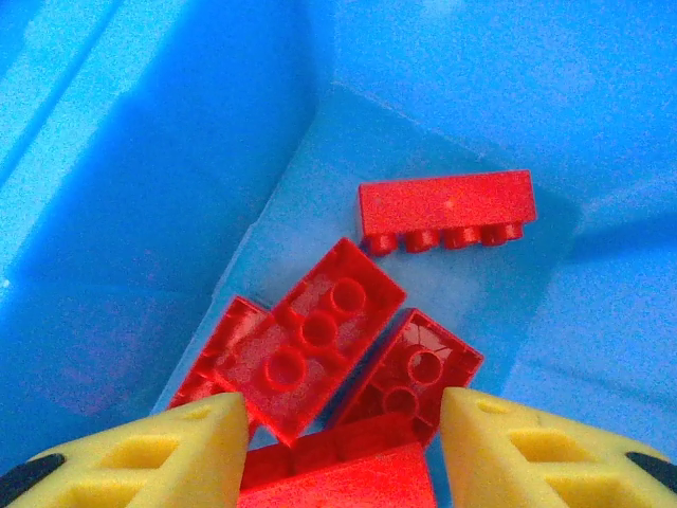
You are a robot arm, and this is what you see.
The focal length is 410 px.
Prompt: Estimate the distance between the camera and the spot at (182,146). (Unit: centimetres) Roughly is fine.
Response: 10 cm

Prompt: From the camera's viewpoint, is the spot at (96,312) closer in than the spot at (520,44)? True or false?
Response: true

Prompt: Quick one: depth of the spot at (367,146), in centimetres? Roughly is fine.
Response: 18 cm

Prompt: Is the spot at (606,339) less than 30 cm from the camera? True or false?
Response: true

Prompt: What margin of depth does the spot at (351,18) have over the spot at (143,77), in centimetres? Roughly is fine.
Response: 7 cm

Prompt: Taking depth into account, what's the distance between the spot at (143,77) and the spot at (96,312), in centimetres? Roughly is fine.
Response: 5 cm

